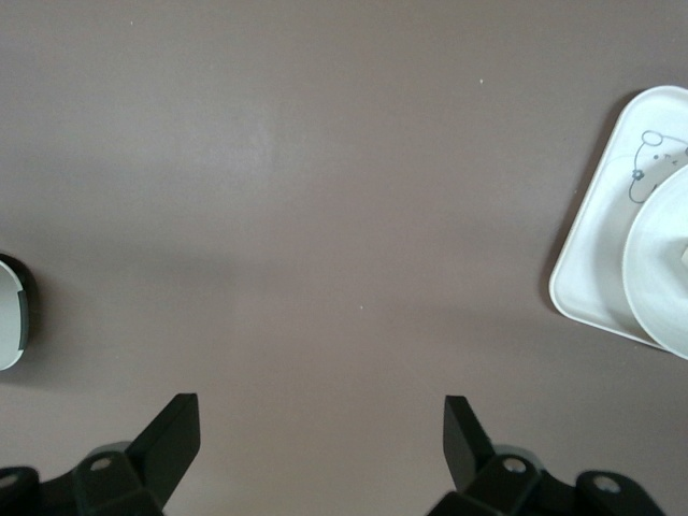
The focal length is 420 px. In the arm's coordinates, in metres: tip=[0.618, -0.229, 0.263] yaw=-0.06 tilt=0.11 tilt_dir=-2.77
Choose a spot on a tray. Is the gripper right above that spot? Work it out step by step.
Tray: at (646, 149)
Going straight down, the gripper lands at: (363, 287)
Offset right in the image ≈ 0.261 m
Offset up in the image ≈ 0.129 m
Image right, in the arm's axes = (cos(yaw), sin(yaw)) = (cos(-0.06), sin(-0.06)) = (0.998, -0.060)
Image up, in the arm's axes = (-sin(yaw), cos(yaw)) = (0.060, 0.998)
Move = offset right × image right + offset up × image up = 0.261 × (0.998, -0.060) + 0.129 × (0.060, 0.998) = (0.268, 0.113) m
Goal = tip + move = (0.618, -0.229) + (0.268, 0.113) = (0.886, -0.116) m
Distance to move = √(0.268² + 0.113²) = 0.291 m
Lined up (within 0.02 m)? 0.291 ≥ 0.02, so no
